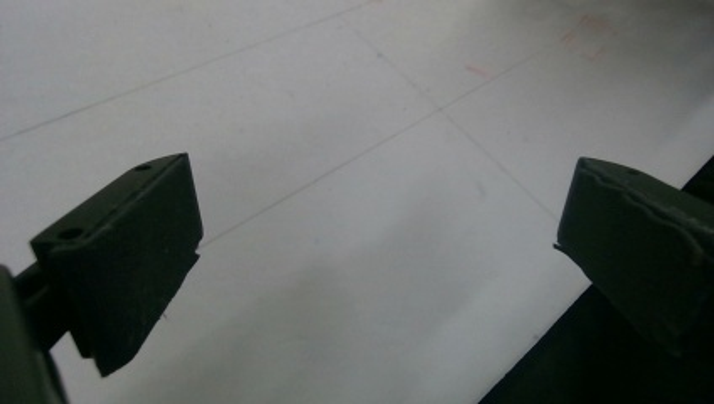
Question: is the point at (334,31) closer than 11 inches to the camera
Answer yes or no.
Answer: Yes

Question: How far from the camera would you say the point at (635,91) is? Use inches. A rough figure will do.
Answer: 9 inches from the camera.

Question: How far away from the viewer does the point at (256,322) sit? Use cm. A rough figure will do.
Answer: The camera is 13 centimetres from the point at (256,322).

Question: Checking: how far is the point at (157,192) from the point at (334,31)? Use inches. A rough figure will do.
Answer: Roughly 7 inches in a straight line.

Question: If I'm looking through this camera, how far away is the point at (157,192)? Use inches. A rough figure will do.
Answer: Close to 3 inches.

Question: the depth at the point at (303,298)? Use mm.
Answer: Around 141 millimetres.

